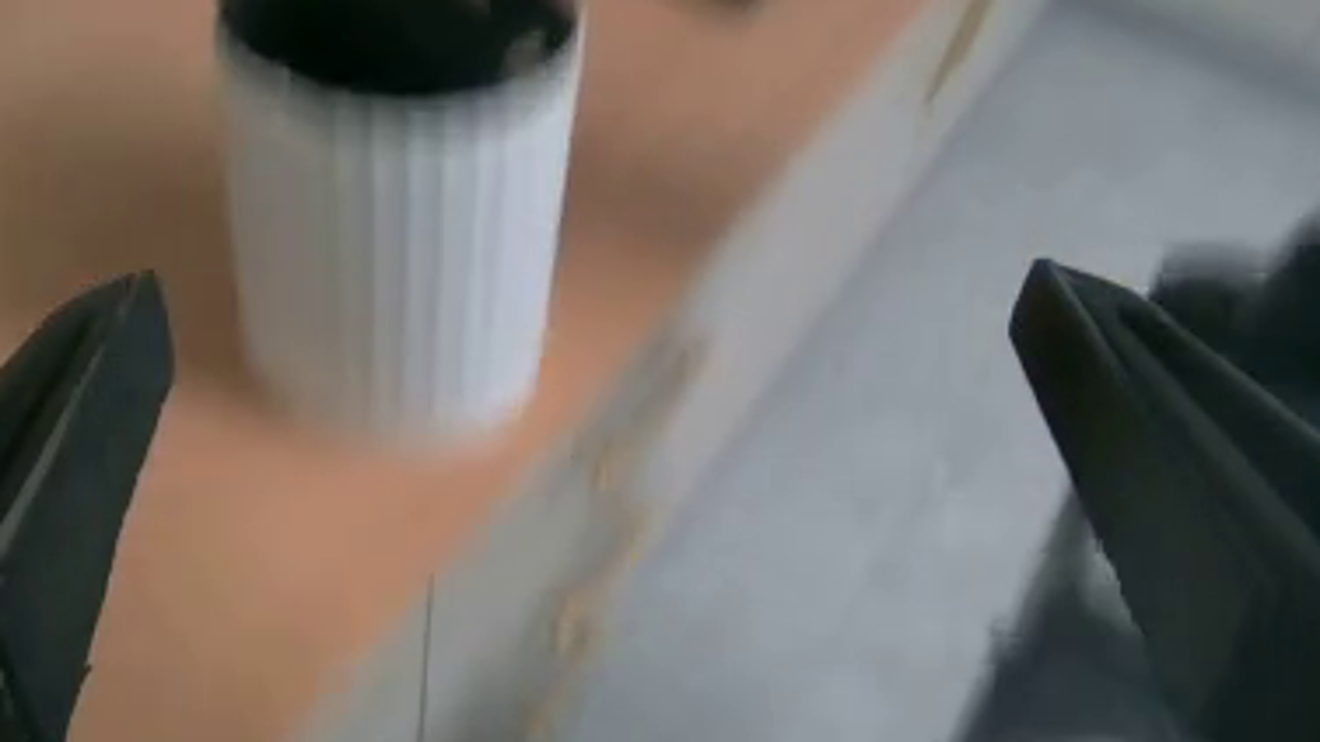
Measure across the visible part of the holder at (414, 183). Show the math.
Physical span ~ 13.2 cm
Opposite edges: (229, 183), (565, 183)
Apparent span = 565 - 229 = 336 px
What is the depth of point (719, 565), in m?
1.22
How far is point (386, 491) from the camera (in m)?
0.53
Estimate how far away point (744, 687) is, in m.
1.12
